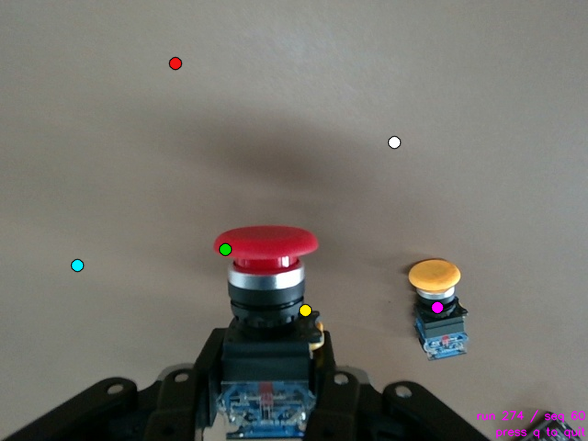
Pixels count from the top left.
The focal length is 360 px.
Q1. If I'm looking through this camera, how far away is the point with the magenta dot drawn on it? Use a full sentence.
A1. The scene depth at the point with the magenta dot drawn on it is 283 mm.

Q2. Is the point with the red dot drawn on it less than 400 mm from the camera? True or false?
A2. true

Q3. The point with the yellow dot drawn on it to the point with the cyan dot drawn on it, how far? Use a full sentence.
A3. The estimated distance from the point with the cyan dot drawn on it to the point with the yellow dot drawn on it is 199 mm.

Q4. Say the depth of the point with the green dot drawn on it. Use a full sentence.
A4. The estimated depth of the point with the green dot drawn on it from the camera is 134 mm.

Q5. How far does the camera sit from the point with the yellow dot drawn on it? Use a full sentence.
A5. The camera sees the point with the yellow dot drawn on it at a depth of 314 mm.

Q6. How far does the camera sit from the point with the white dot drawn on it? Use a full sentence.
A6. From the viewpoint of this photo, the point with the white dot drawn on it is 264 mm away.

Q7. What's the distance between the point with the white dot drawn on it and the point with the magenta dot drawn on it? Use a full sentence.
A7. The segment joining the point with the white dot drawn on it and the point with the magenta dot drawn on it has a length of 135 mm.

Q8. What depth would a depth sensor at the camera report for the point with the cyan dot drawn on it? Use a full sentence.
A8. The distance from the camera to the point with the cyan dot drawn on it is 301 mm.

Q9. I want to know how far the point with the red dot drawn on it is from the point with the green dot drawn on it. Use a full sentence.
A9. The point with the red dot drawn on it and the point with the green dot drawn on it are 176 mm apart.

